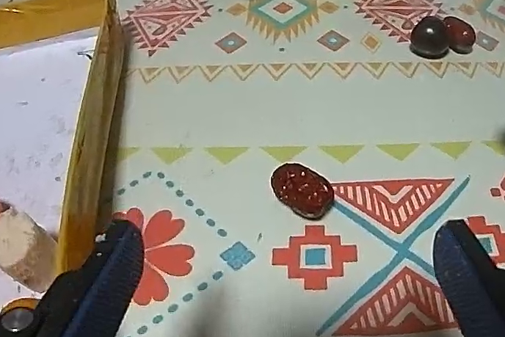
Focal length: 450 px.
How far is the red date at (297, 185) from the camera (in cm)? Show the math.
Real size ≈ 3.1 cm
Opposite edges: (275, 169), (328, 209)
Size in pixels = √((328 − 275)² + (209 − 169)²) = 66 px
Distance = focal length × real size ÷ size in pixels = 450 × 3.1 ÷ 66 = 21.1 cm
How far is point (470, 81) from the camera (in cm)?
27.8
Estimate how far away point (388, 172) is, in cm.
22.8
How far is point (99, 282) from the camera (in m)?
0.085
